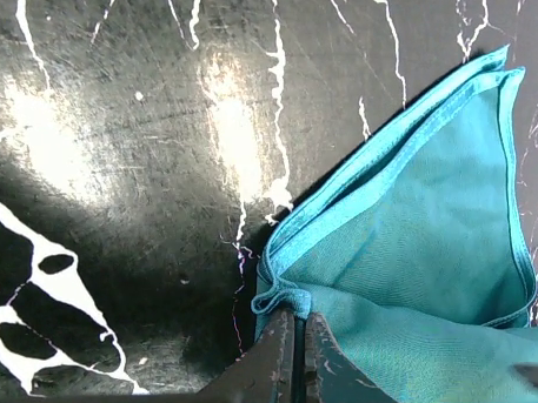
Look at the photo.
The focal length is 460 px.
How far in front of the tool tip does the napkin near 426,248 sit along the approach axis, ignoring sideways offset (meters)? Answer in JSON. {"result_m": 0.055}
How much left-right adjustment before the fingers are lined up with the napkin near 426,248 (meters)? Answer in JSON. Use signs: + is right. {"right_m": 0.054}
